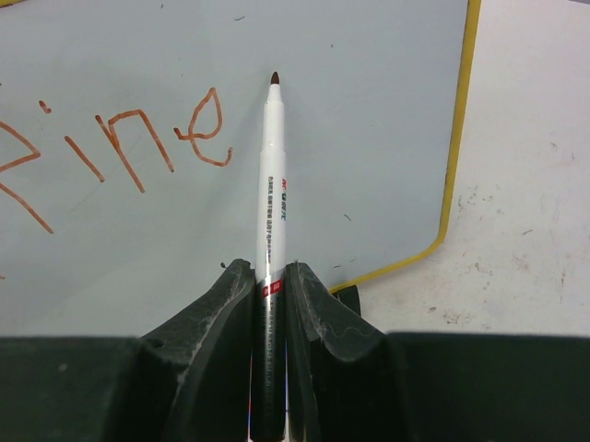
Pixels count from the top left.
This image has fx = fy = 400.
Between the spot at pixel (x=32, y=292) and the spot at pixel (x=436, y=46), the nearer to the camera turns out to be the spot at pixel (x=436, y=46).
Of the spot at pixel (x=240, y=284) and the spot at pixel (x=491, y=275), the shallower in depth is the spot at pixel (x=240, y=284).
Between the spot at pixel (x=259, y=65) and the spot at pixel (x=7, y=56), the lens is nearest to the spot at pixel (x=7, y=56).
